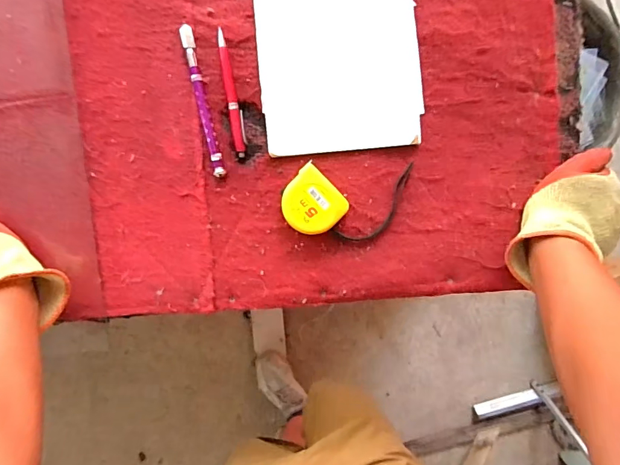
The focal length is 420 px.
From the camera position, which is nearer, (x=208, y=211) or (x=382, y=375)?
(x=208, y=211)

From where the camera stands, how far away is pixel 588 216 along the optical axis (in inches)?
18.39

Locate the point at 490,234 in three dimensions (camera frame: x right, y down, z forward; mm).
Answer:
(219, 2, 509)

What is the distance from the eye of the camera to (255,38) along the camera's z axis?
0.481 metres

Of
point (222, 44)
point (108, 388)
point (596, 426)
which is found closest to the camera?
point (596, 426)

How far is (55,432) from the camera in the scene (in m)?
1.296

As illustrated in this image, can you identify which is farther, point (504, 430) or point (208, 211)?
point (504, 430)

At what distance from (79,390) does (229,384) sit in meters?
0.453

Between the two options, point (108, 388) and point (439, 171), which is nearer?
point (439, 171)

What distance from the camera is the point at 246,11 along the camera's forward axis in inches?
18.82

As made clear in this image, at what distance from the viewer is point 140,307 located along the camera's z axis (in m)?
0.497

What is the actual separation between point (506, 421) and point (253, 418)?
2.791 ft

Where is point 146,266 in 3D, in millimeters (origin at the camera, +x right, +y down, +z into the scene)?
(-190, 40, 490)

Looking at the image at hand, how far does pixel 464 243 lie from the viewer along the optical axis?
0.508 m

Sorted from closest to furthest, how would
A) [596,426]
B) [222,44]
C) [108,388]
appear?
1. [596,426]
2. [222,44]
3. [108,388]

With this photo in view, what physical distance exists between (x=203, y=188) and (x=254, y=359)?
984 millimetres

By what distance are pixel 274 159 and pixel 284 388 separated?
0.984m

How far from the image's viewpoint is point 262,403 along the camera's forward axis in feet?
4.462

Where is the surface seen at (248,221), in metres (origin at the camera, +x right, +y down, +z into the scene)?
(-0.072, -0.013, 0.494)

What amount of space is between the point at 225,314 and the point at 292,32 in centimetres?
101.6

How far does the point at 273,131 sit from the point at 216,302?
212 mm

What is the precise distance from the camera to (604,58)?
124.3 centimetres

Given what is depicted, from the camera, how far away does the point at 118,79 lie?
475mm
